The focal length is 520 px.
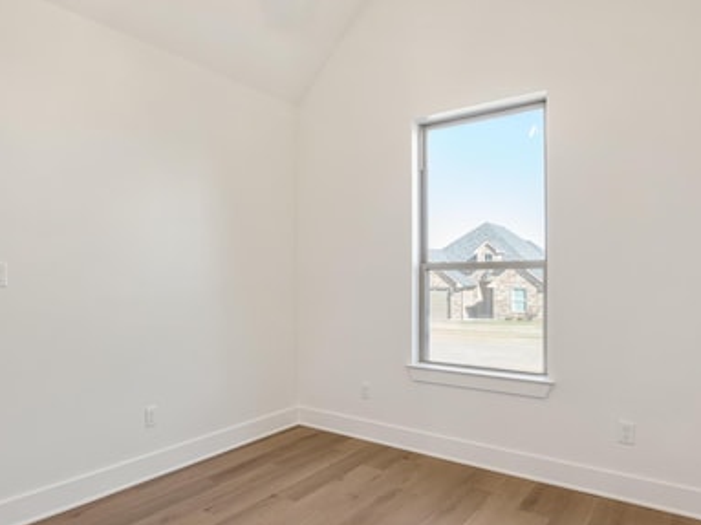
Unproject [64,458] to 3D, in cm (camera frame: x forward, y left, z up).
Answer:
(259, 156, -107)

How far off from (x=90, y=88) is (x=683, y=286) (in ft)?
11.1

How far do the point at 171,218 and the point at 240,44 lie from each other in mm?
1324

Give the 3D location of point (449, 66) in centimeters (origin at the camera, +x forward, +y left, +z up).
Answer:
(368, -64, 132)

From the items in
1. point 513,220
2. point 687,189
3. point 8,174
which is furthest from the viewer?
point 513,220

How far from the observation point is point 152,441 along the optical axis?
3.07 m

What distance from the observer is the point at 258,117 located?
13.1 ft

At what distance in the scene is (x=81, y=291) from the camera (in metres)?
2.70

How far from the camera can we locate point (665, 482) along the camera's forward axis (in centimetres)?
295

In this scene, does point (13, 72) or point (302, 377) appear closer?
point (13, 72)

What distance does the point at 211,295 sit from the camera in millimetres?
3537

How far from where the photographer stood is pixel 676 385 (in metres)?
2.95

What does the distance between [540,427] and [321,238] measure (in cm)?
207

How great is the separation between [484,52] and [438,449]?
2663 millimetres

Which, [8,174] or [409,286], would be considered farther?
[409,286]

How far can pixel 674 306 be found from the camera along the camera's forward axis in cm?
296

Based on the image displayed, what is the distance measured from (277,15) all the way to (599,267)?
8.63 ft

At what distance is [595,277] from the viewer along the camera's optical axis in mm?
3172

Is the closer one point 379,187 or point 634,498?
point 634,498

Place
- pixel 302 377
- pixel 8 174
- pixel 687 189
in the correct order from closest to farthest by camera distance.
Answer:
1. pixel 8 174
2. pixel 687 189
3. pixel 302 377

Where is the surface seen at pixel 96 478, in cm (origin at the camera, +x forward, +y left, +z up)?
(272, 145, -123)

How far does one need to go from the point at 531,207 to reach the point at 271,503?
2426 mm

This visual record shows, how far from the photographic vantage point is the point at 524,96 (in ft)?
11.2
